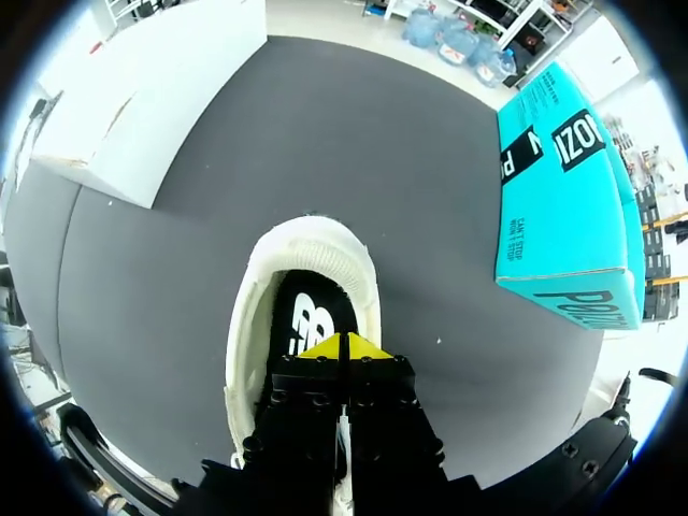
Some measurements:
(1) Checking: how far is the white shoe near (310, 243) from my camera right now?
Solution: approximately 10.3 centimetres
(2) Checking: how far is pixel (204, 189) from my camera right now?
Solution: approximately 17.7 centimetres
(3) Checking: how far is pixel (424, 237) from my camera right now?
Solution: approximately 20.3 centimetres
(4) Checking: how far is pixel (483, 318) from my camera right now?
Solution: approximately 20.4 centimetres
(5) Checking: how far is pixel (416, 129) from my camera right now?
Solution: approximately 22.1 centimetres
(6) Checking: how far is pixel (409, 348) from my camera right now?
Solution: approximately 18.7 centimetres
